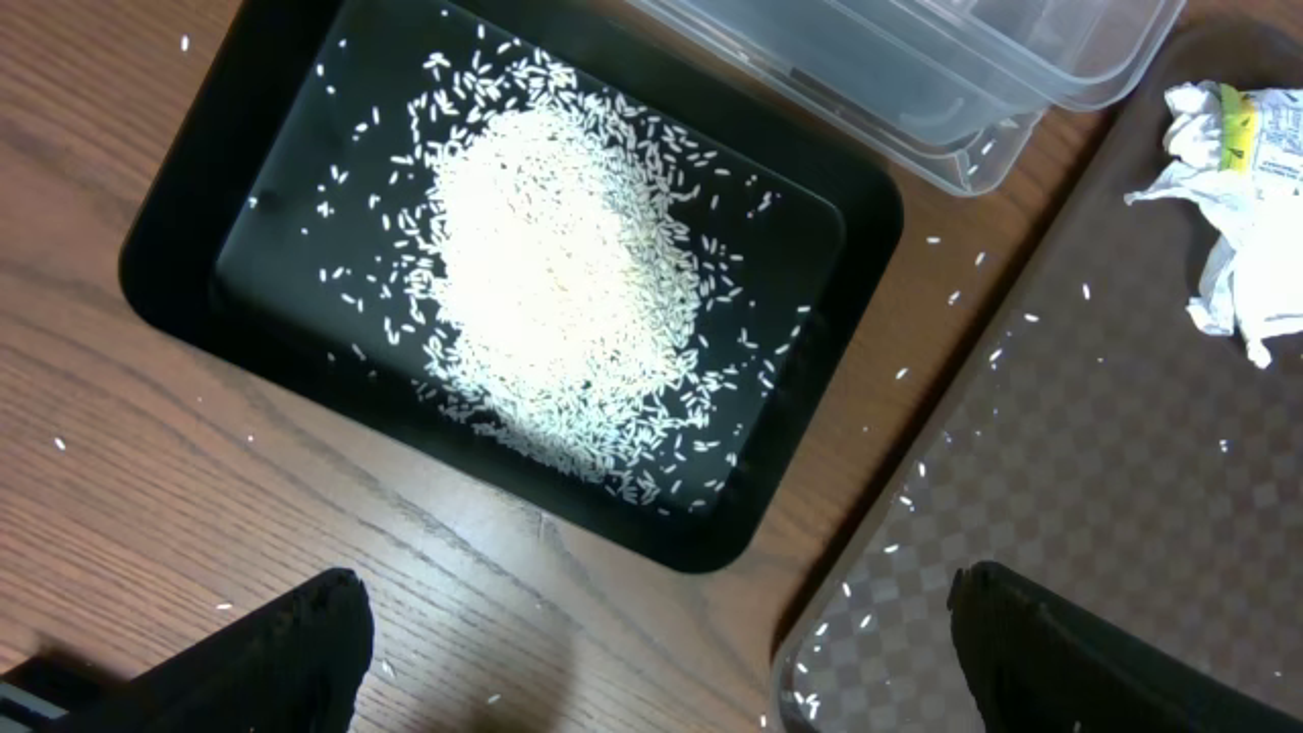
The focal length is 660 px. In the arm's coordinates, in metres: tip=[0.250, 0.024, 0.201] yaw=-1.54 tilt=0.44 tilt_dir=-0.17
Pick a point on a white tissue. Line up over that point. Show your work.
White tissue: pixel (1242, 184)
Spot straight below the gripper: (611, 432)
Offset right in the image ~ 0.273 m
Offset up in the image ~ 0.112 m
Image right, in the arm's axes = (cos(yaw), sin(yaw)) = (cos(-1.54), sin(-1.54)) = (0.031, -1.000)
Image up, in the arm's axes = (-sin(yaw), cos(yaw)) = (1.000, 0.031)
Move = offset right * image right + offset up * image up = 0.273 * (0.031, -1.000) + 0.112 * (1.000, 0.031) = (0.120, -0.270) m
New position = tip + move = (0.250, 0.024) + (0.120, -0.270) = (0.370, -0.246) m
Length of the move = sqrt(0.120**2 + (-0.270)**2) = 0.295 m
Lined up before the move (within 0.02 m)? 0.295 >= 0.02, so no
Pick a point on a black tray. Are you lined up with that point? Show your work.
Black tray: pixel (218, 257)
Spot straight below the gripper: (611, 432)
Offset right in the image ~ -0.172 m
Offset up in the image ~ 0.077 m
Image right, in the arm's axes = (cos(yaw), sin(yaw)) = (cos(-1.54), sin(-1.54)) = (0.031, -1.000)
Image up, in the arm's axes = (-sin(yaw), cos(yaw)) = (1.000, 0.031)
Move = offset right * image right + offset up * image up = -0.172 * (0.031, -1.000) + 0.077 * (1.000, 0.031) = (0.072, 0.174) m
New position = tip + move = (0.250, 0.024) + (0.072, 0.174) = (0.322, 0.198) m
Length of the move = sqrt(0.072**2 + 0.174**2) = 0.188 m
Lined up (within 0.02 m)? 0.188 >= 0.02, so no
